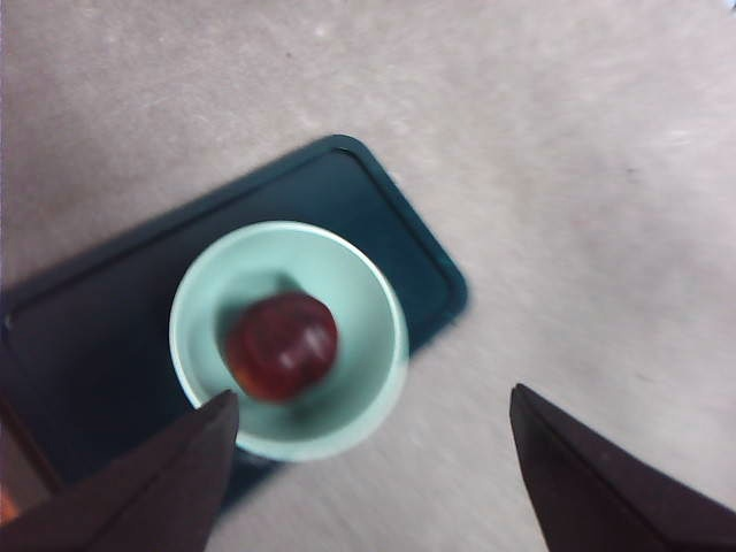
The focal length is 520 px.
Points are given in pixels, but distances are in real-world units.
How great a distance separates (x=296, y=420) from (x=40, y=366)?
13.7 centimetres

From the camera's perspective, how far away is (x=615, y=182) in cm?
47.5

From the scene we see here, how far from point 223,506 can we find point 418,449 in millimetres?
120

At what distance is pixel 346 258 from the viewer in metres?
0.309

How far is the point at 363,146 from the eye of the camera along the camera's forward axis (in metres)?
0.393

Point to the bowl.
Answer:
(380, 301)

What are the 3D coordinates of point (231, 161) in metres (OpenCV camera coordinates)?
(-0.098, -0.078, 0.355)

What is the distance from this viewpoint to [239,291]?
319 millimetres

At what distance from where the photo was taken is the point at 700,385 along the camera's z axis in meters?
0.428

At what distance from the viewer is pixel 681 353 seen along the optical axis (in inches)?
17.02

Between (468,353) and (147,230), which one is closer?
(147,230)

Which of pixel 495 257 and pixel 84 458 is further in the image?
pixel 495 257

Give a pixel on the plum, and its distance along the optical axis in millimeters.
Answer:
(282, 346), 286 millimeters

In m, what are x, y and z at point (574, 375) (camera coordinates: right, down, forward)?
(0.147, 0.074, 0.390)

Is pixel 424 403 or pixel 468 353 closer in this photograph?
pixel 424 403

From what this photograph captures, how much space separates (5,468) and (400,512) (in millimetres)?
210

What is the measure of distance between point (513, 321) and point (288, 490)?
197 millimetres

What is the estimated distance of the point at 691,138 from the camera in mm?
535

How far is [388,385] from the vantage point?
0.931 ft
